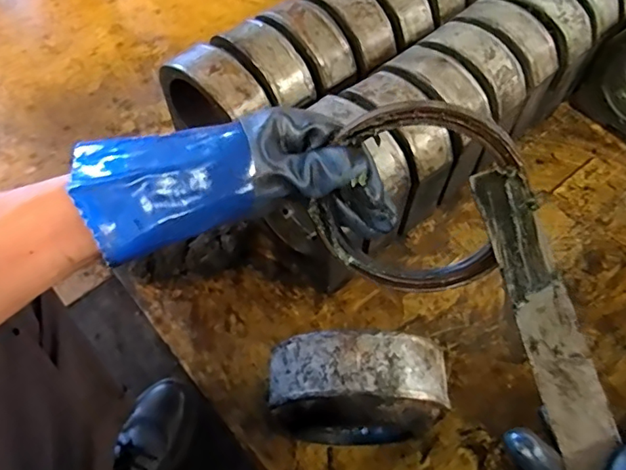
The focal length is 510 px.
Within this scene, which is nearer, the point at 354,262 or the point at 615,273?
the point at 354,262

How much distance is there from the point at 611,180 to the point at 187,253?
0.868m

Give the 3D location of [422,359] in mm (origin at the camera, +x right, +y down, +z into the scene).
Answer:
(132, 150, 612)

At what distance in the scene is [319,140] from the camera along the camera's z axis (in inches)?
14.51

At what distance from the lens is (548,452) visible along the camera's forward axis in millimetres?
273

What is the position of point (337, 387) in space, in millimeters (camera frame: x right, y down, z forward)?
(28, 173, 579)

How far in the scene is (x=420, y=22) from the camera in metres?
1.009

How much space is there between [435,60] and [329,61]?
0.624 ft

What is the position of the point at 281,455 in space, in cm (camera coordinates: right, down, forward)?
(-4.8, 33.3, 76.8)

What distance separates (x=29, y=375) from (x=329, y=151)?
29.9 centimetres

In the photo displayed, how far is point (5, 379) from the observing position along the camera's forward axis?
39.1 centimetres

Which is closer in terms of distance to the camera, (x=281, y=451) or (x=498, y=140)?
(x=498, y=140)

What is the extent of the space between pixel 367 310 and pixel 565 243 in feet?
1.354

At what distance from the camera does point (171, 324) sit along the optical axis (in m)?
0.879

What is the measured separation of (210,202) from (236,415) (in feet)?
1.805

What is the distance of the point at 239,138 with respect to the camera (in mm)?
351

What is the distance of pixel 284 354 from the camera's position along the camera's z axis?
63.3cm

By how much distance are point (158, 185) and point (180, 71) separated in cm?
62.1

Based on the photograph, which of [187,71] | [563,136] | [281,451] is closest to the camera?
[281,451]

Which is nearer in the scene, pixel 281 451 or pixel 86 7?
pixel 281 451

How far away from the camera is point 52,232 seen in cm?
33.5

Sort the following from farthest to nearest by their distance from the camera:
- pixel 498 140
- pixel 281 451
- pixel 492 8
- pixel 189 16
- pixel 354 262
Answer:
pixel 189 16
pixel 492 8
pixel 281 451
pixel 354 262
pixel 498 140

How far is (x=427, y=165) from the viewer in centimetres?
83.0
